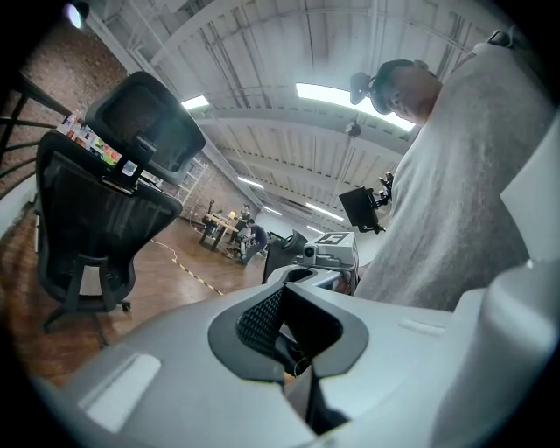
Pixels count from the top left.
(1) From the camera, how far is the spot at (256, 198), in meters? Roughly is fine. Reply in plain English.
Solution: Seen from the camera, the spot at (256, 198) lies at a depth of 5.3 m.
(2) Compute the depth of the spot at (234, 128) in camera coordinates. [meters] Roughly is fine. Reply in plain English.
Solution: In this image, the depth of the spot at (234, 128) is roughly 3.0 m.
(3) Of the spot at (214, 242) and the spot at (216, 122), is the latter farther from the camera?
Solution: no
(4) How far does the spot at (318, 164) lie from the point of view of this shot, in meters? Roughly is fine. Reply in plain English.
Solution: Along the camera's viewing axis, the spot at (318, 164) is 3.0 m out.
(5) How far would I have to move to get from the spot at (214, 242) to the spot at (232, 285) in a straight line, in meters? Roughly is fine. Reply in plain English.
Solution: distance from the spot at (214, 242) to the spot at (232, 285) is roughly 1.7 m
